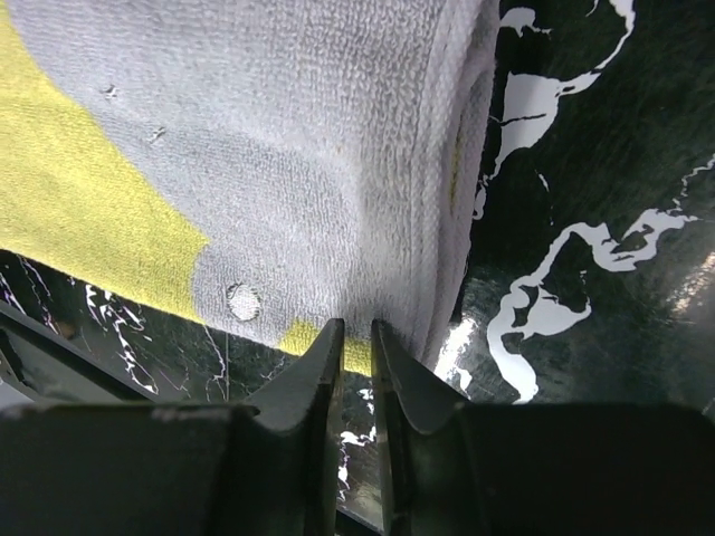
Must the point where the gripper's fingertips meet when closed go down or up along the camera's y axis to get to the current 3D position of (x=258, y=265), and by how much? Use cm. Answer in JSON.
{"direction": "up", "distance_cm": 2.2}

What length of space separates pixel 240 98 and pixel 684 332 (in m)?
0.134

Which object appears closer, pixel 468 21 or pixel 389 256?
pixel 468 21

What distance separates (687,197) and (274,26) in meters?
0.102

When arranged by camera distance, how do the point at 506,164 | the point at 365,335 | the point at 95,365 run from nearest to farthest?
the point at 506,164, the point at 365,335, the point at 95,365

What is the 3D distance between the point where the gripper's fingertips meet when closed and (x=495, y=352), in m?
0.048

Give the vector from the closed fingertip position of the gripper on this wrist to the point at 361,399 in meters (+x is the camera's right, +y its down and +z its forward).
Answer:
(0.002, 0.038, 0.050)

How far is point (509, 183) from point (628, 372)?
0.070 m

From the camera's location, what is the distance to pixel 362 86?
0.096m

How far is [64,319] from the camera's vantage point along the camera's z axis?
30.4cm

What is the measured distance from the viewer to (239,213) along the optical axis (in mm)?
145

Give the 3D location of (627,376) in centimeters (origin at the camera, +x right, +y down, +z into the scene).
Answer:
(8.1, 3.2, 13.2)

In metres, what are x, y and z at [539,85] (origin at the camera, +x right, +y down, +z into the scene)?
(0.041, -0.044, 0.101)

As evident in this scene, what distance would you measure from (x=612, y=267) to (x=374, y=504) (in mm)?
199

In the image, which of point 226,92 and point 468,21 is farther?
point 226,92

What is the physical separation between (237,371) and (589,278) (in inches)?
7.10

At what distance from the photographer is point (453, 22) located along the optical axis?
0.276 ft

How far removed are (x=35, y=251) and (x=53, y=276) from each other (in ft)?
0.258

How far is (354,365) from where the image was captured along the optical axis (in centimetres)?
15.6

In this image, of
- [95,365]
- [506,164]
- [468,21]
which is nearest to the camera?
[468,21]

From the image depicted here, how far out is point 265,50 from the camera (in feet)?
0.333

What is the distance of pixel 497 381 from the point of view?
6.16 inches

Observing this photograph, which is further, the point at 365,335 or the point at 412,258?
the point at 365,335

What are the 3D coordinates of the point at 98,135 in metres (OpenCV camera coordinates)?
(-0.094, -0.049, 0.154)

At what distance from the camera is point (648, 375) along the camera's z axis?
129mm

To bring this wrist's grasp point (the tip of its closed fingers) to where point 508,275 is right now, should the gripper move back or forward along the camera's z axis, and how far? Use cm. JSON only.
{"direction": "back", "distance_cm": 1.8}

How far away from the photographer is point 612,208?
108 millimetres
